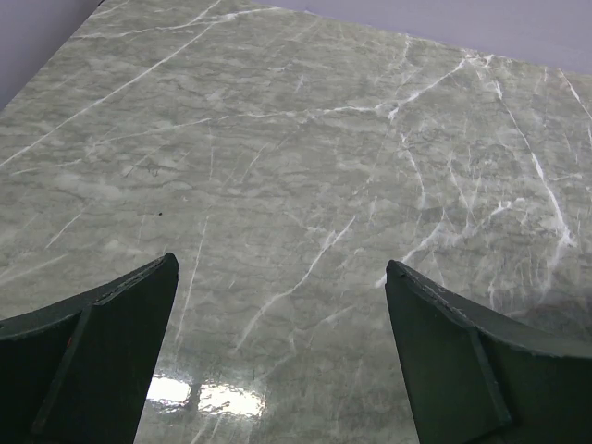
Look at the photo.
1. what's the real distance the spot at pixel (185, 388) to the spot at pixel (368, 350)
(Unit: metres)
Roughly 0.109 m.
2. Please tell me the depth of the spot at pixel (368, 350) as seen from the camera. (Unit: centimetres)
It's 22.3 cm away.
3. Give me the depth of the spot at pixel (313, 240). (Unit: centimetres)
The depth is 26.0 cm.
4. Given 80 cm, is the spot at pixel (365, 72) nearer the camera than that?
Yes
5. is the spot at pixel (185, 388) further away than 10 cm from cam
Yes
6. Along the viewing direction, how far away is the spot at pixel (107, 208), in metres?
That's 0.252 m.
